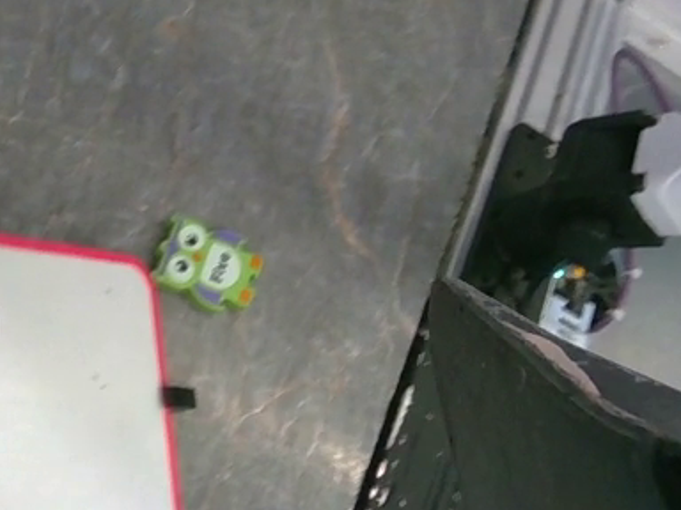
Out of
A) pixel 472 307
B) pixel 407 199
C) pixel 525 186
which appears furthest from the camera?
pixel 525 186

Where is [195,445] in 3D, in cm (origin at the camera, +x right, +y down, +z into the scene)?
(-9.4, 12.2, 49.2)

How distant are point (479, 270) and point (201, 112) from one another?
0.803 feet

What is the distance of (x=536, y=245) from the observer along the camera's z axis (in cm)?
59.1

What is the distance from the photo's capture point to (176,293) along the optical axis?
1.669 ft

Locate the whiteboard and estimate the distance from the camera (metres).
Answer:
[39,394], 0.369 metres

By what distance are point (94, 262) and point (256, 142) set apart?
0.588ft

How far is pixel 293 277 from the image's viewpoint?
21.66 inches

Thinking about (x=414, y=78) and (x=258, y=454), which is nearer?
(x=258, y=454)

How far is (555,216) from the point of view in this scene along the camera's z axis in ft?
1.773

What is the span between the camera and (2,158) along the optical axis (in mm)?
476

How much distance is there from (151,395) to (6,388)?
0.113 m

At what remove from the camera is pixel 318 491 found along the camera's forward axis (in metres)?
0.521

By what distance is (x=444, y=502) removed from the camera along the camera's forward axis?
22.07 inches

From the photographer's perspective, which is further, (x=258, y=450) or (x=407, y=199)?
(x=407, y=199)

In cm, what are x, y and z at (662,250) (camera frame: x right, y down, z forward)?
(27.1, -0.6, 70.8)

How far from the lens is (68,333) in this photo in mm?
396

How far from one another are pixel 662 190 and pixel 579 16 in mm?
317
